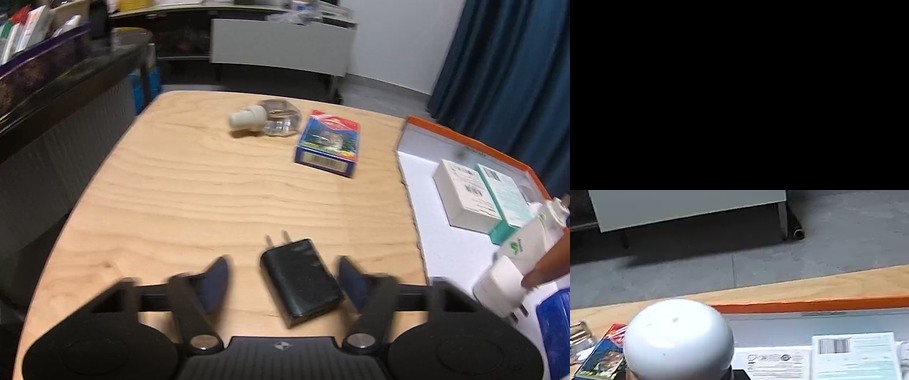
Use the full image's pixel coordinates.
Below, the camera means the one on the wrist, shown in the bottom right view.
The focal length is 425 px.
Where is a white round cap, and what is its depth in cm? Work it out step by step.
Position in the image: (678, 345)
Opposite edges: (623, 348), (733, 348)
Size in pixels = 733 - 623 = 110 px
Actual size ~ 2.9 cm
Distance from the camera = focal length * actual size / size in pixels = 425 * 2.9 / 110 = 11.2 cm
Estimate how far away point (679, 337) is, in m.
0.106
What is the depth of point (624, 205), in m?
1.296
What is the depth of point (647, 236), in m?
1.680
